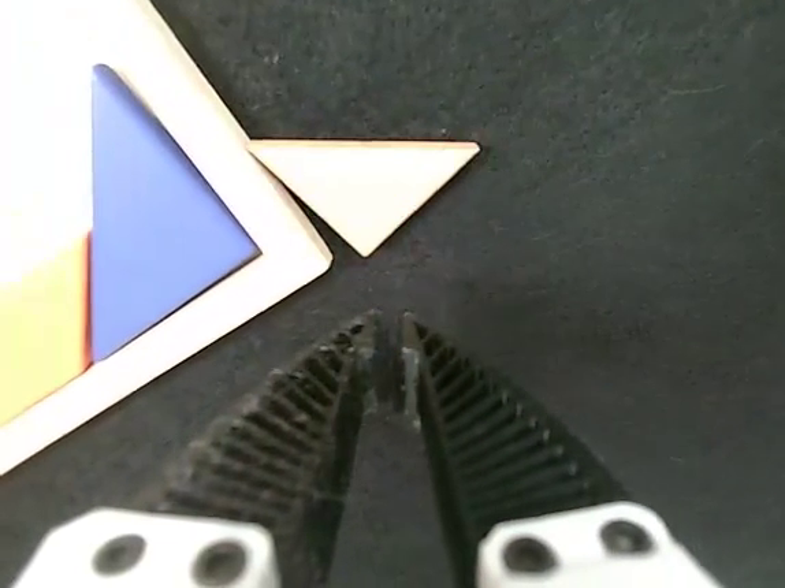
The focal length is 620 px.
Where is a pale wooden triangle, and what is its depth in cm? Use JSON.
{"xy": [367, 185], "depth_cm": 15.1}
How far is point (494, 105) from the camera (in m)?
0.149
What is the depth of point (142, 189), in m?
0.144
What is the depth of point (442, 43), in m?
0.142
